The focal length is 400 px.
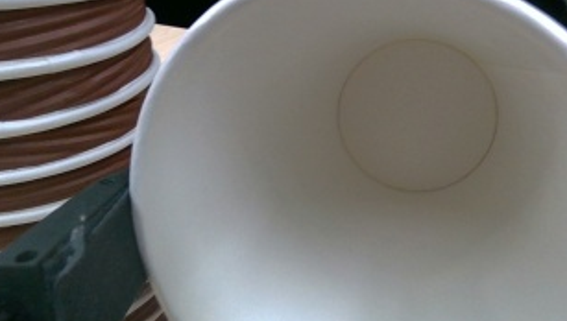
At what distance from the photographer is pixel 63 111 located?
11.0 centimetres

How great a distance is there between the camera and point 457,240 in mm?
88

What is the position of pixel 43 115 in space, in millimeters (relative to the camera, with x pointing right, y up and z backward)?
(-62, 12, -108)

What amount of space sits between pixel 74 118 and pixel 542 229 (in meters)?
0.114

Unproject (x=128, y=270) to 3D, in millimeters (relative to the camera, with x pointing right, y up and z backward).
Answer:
(-27, -19, -73)

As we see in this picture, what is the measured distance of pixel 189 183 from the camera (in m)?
0.078

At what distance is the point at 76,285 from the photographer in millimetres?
61

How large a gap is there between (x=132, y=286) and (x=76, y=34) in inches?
2.70

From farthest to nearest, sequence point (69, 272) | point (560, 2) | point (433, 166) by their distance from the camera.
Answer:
point (560, 2), point (433, 166), point (69, 272)

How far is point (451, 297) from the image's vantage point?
0.080 meters

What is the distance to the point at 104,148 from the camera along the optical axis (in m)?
0.123

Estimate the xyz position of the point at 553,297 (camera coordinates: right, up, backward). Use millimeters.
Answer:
(45, -23, -64)

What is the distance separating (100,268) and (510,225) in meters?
0.076

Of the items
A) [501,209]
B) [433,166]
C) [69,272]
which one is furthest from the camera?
[433,166]

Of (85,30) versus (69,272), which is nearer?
(69,272)

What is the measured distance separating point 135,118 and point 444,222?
0.325 feet

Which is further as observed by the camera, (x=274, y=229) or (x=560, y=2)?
(x=560, y=2)

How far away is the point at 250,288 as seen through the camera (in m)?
0.085

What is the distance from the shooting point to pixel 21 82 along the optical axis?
0.335 ft

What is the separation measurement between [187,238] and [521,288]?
63 mm

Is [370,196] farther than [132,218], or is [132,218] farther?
[370,196]

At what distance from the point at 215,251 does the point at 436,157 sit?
2.36 inches

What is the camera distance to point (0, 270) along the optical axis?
0.182 feet
